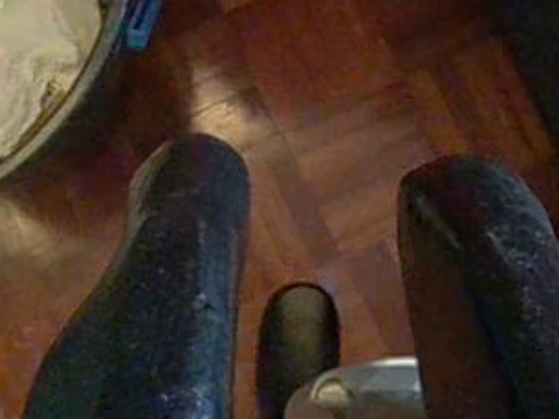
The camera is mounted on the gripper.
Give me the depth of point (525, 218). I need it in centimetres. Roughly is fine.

About 8 centimetres.

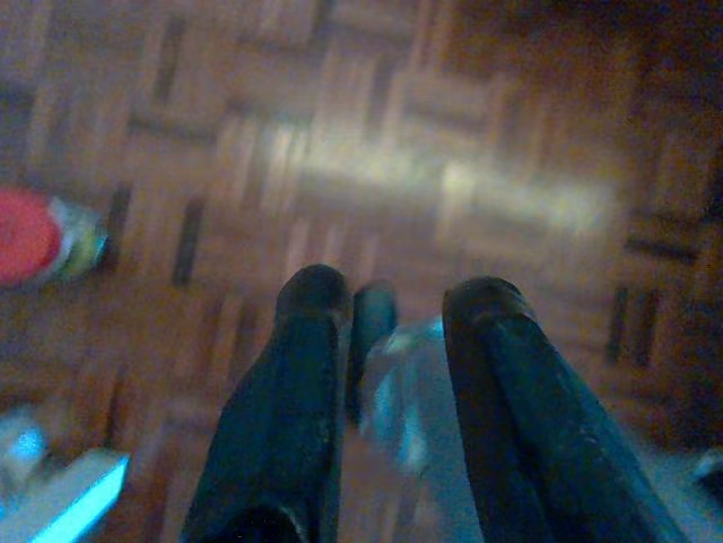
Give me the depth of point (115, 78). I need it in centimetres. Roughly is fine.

About 64 centimetres.

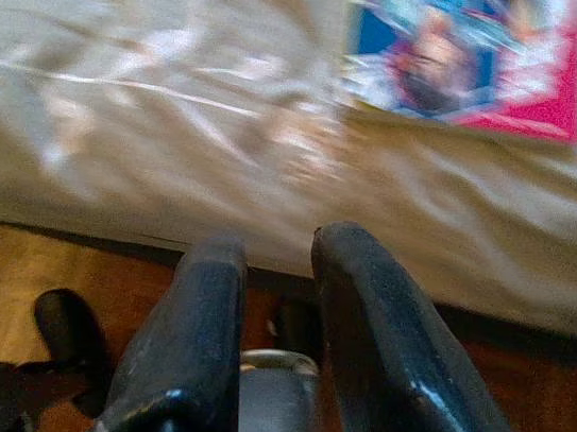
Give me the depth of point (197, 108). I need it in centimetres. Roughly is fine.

About 27 centimetres.

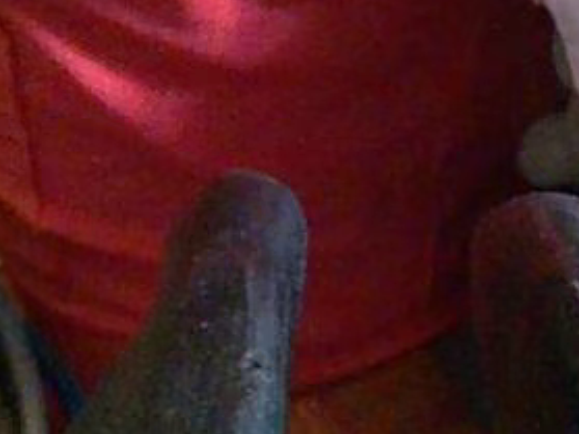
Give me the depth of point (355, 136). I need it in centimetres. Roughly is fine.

About 40 centimetres.

